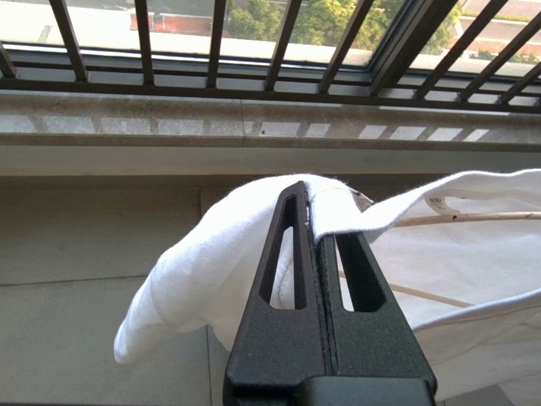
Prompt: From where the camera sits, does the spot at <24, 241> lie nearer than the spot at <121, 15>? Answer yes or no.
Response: No.

